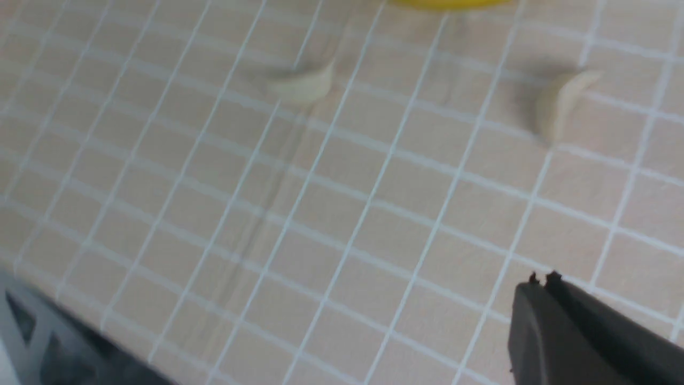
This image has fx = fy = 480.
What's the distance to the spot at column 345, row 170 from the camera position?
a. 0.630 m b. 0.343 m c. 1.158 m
b
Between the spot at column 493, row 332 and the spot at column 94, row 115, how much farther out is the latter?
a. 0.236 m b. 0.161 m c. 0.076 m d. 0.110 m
d
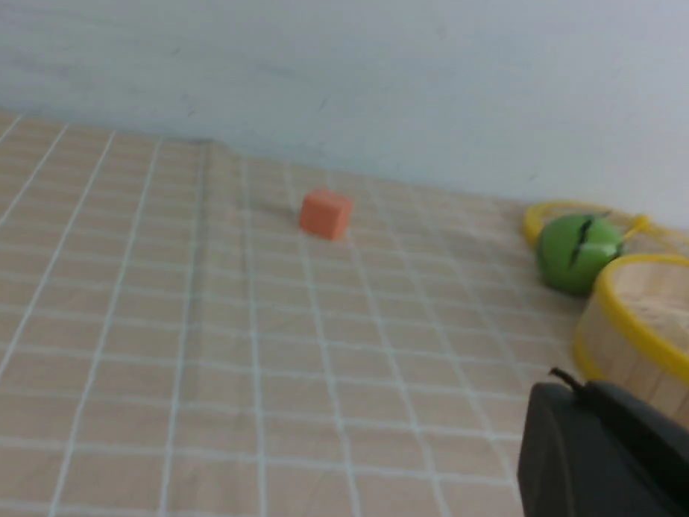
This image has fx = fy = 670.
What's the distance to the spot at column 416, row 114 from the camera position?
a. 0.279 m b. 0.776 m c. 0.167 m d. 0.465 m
b
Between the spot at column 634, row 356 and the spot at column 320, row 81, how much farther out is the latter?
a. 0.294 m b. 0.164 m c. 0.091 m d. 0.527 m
a
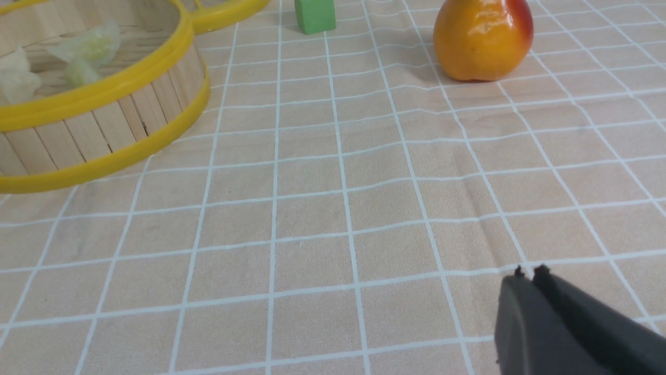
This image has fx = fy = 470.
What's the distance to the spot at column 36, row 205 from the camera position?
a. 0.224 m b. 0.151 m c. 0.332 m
c
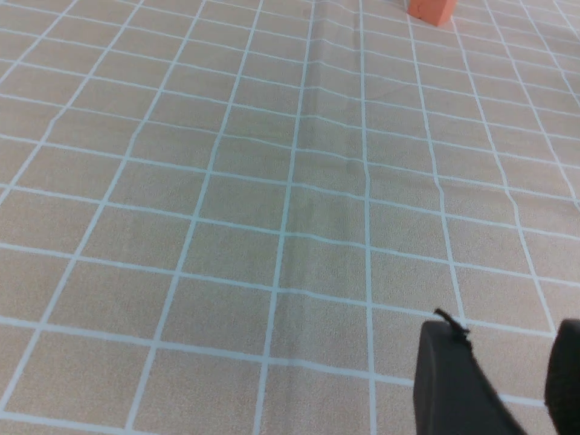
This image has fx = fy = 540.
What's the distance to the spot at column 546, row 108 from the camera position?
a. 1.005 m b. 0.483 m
b
